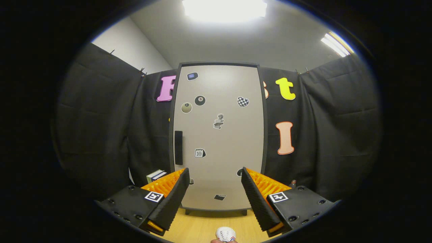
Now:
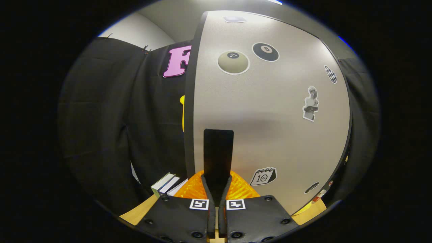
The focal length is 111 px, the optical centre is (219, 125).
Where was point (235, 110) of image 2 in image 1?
[185, 126]
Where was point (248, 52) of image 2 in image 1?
[192, 102]
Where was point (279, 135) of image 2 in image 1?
[202, 135]
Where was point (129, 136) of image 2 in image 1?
[128, 144]
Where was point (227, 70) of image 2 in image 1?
[184, 111]
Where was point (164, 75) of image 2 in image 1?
[157, 100]
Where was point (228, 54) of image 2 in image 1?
[185, 104]
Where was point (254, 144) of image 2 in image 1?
[192, 138]
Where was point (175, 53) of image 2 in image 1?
[165, 81]
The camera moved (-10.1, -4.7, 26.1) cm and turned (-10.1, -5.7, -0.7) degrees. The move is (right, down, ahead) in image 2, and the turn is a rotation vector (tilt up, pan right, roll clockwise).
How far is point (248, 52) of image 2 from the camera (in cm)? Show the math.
Match in image 1: (192, 102)
Lens distortion: too large to triangulate
Depth: about 12.1 cm
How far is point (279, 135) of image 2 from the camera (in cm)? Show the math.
Match in image 1: (202, 135)
Lens distortion: too large to triangulate
Depth: about 13.3 cm
